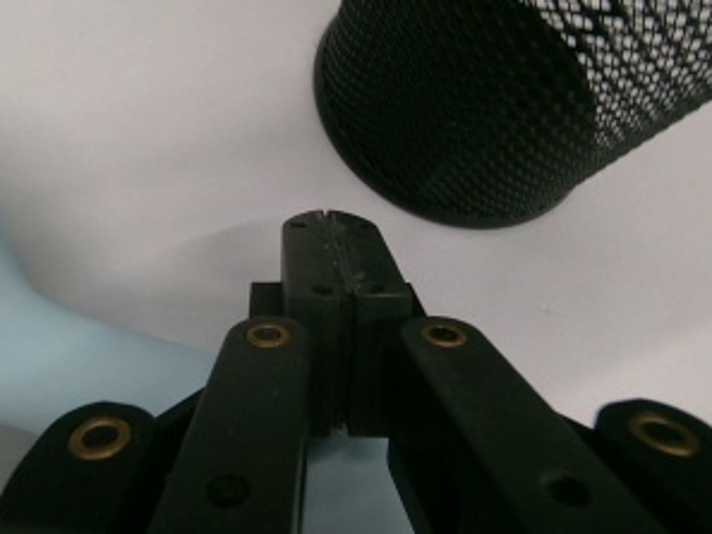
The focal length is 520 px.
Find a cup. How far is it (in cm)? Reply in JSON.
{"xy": [523, 87], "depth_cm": 9.0}
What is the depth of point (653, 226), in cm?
15.0
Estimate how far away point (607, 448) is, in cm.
5.5
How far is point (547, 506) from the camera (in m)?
0.046
